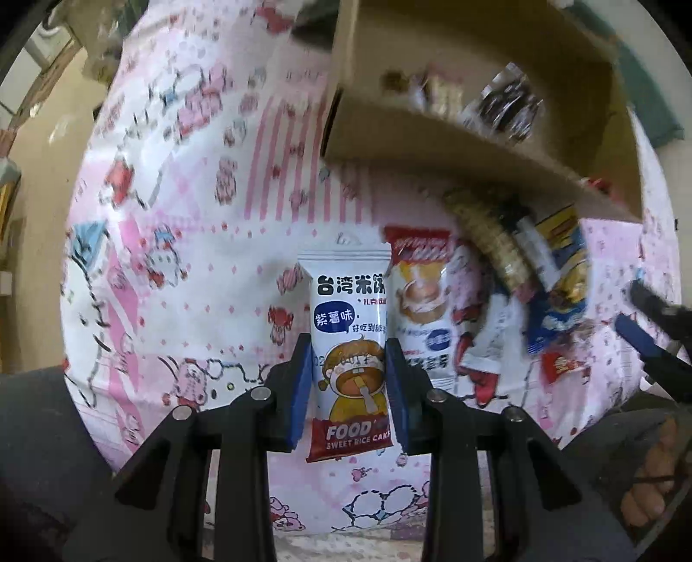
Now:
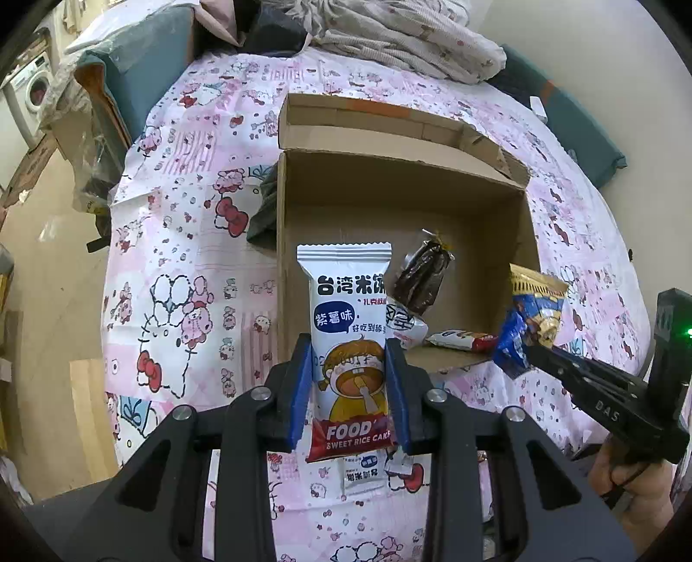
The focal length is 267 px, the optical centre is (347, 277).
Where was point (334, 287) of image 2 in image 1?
moved
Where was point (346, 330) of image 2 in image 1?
moved
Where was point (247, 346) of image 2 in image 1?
[264, 135]
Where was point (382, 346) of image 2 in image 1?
on the gripper
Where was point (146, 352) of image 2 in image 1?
[119, 162]
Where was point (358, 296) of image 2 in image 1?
moved
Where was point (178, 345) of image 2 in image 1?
[164, 141]
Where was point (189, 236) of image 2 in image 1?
[211, 39]
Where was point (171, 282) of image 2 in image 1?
[176, 79]
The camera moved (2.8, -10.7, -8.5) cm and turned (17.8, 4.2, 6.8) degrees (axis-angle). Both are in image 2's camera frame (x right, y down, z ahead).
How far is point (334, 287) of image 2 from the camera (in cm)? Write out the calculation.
In image 1: it moved, so can't triangulate
Depth by eye ≈ 11.5 cm
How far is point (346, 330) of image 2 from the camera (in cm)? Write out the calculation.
In image 1: it moved, so can't triangulate
Depth by eye ≈ 11.1 cm
